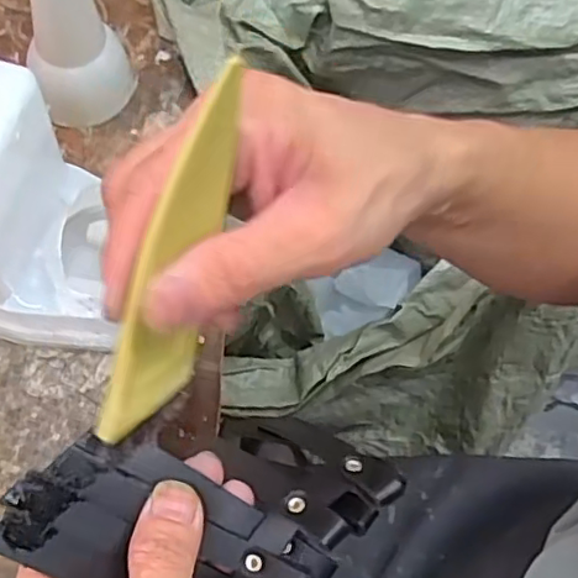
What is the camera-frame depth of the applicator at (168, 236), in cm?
22.2
